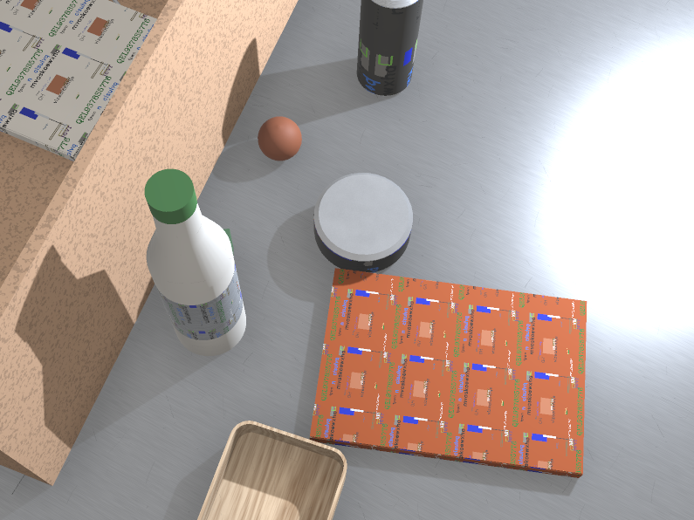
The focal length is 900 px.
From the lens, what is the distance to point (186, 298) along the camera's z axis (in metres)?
0.63

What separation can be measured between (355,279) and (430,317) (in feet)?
0.23

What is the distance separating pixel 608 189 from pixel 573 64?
0.14 m

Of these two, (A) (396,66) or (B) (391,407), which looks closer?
(B) (391,407)

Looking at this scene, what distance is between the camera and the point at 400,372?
735mm

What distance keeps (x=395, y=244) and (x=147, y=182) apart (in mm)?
264

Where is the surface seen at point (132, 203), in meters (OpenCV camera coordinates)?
(-0.158, -0.041, 0.664)

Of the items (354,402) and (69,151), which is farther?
(69,151)

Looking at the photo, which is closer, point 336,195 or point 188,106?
point 188,106

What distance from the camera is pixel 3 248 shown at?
78.2 centimetres

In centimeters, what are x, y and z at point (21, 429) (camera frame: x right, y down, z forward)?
(-22.0, 11.5, 60.9)

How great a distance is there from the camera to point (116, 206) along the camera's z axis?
0.64 meters

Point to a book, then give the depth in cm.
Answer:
(453,373), 73.6 cm

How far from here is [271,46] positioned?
2.854 ft

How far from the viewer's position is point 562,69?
88.0cm

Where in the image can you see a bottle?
[193, 267]

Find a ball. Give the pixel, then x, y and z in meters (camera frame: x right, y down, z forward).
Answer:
[279, 138], at (-0.059, -0.107, 0.796)

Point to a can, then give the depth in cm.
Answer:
[362, 222], 76.6 cm

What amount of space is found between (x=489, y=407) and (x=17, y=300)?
1.229 ft

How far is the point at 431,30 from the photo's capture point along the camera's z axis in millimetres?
896

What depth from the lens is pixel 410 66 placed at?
2.738 feet
